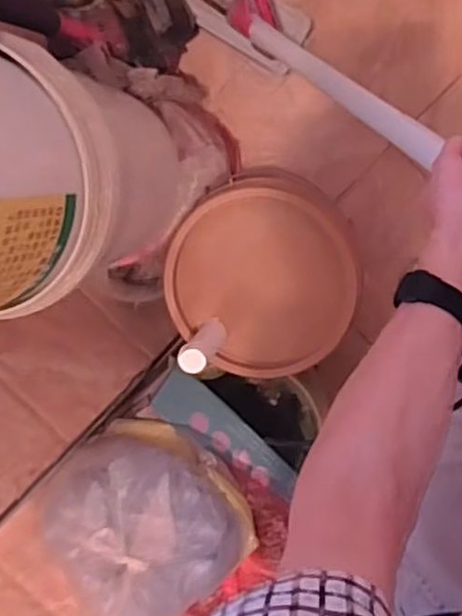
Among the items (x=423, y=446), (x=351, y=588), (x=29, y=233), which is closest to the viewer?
(x=351, y=588)

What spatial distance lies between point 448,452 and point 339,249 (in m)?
0.398

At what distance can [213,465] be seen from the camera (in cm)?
101.8

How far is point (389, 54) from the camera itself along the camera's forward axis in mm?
1234

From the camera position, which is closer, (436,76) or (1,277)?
(1,277)

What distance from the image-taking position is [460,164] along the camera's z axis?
53.3cm

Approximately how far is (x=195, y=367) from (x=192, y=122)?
397 millimetres

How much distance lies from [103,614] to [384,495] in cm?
72.2

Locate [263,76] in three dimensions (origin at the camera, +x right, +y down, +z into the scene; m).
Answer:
(0.068, -0.455, 1.264)

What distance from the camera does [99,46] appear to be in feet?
3.417

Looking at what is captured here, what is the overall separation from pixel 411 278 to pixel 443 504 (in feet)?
0.755

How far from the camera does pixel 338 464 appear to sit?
0.406 meters

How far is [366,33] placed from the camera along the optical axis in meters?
1.226

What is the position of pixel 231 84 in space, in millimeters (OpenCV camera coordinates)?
(5, -452, 1308)

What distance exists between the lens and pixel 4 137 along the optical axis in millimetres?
580

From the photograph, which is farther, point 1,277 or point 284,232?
point 284,232

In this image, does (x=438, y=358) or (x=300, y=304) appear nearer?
(x=438, y=358)

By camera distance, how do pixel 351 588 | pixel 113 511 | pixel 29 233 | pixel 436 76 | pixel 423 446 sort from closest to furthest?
pixel 351 588, pixel 423 446, pixel 29 233, pixel 113 511, pixel 436 76

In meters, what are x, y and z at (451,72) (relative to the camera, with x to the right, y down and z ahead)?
(0.435, -0.464, 1.230)

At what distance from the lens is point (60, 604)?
95.9 centimetres

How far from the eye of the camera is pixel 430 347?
45.3cm

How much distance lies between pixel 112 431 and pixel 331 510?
0.682 metres
